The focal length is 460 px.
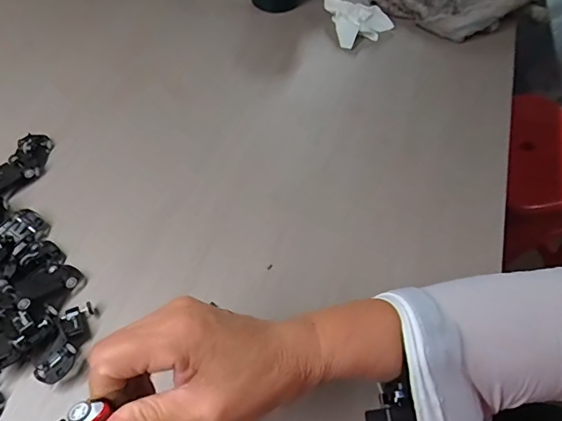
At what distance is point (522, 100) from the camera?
870mm

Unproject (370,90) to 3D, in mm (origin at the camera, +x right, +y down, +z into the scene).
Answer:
(121, -163, 628)

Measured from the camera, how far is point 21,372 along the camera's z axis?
338 mm

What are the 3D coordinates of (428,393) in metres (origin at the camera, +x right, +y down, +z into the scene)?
(0.090, 0.112, 0.282)

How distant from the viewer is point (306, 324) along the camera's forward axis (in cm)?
27.9

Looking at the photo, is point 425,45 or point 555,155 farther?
point 555,155

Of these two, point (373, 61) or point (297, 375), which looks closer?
point (297, 375)

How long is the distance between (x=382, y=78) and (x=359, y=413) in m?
0.455

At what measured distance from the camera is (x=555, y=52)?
95.4 centimetres

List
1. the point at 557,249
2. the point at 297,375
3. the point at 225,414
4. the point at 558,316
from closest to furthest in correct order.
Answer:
the point at 225,414 < the point at 297,375 < the point at 558,316 < the point at 557,249

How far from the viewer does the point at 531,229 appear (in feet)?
2.726

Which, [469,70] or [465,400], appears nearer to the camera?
[465,400]

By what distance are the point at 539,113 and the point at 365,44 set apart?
0.452m

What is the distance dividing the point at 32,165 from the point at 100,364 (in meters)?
0.298

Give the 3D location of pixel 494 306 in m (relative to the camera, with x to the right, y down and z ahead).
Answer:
(0.147, 0.066, 0.319)

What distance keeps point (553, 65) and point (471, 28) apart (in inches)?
19.26

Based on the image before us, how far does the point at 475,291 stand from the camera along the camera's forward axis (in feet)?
1.073

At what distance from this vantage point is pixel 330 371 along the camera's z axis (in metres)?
0.264

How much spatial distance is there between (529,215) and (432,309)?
0.615 m

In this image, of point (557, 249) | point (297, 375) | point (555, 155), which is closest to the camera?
point (297, 375)

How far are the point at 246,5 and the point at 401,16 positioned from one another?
228 mm

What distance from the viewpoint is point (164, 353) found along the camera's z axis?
22.6 cm

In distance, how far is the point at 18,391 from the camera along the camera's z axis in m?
0.330
